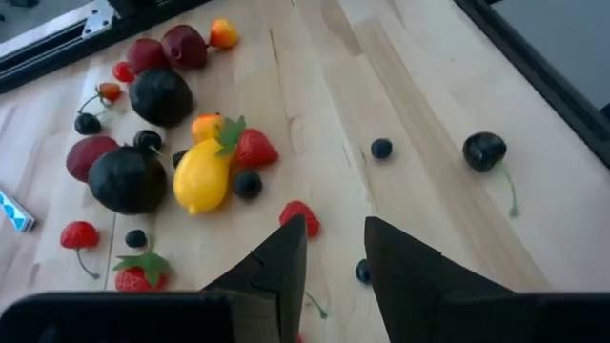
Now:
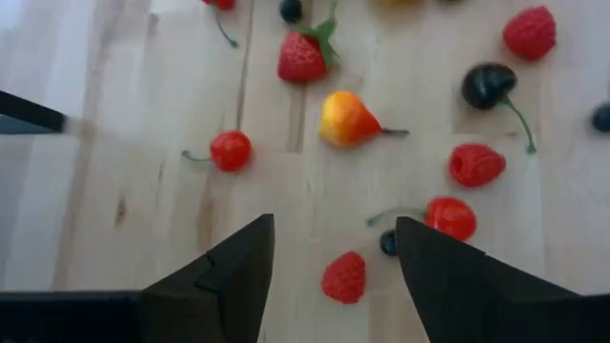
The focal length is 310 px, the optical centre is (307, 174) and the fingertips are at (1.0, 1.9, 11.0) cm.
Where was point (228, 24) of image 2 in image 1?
[92, 259]
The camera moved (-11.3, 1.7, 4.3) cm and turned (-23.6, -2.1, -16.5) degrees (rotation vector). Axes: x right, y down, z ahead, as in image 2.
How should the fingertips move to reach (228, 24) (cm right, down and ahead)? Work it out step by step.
Match in image 1: (92, 259)
Lens distortion: small
With the camera's turn undone = (92, 259) rotated by (23.6, 2.1, 16.5) degrees = (109, 68)
Disparity in x = 109 - 228 = -119 px
Pixels from centre = 109 - 307 = -198 px
Depth = (focal length * move right - pixels from centre * move ahead) / disparity = (310 * (-11.3) - (-198) * 4.3) / (-119) = (-3503 - (-851.4)) / (-119) = -2651.6 / (-119) = 22.3 cm
Right of the camera: about -5.8 cm
Down from the camera: about -10.9 cm
Offset = (right, down, depth) - fingertips = (-5.8, -10.9, 22.3) - (1.0, 1.9, 11.0) = (-6.8, -12.8, 11.3) cm
Would the fingertips close on that exact spot? no
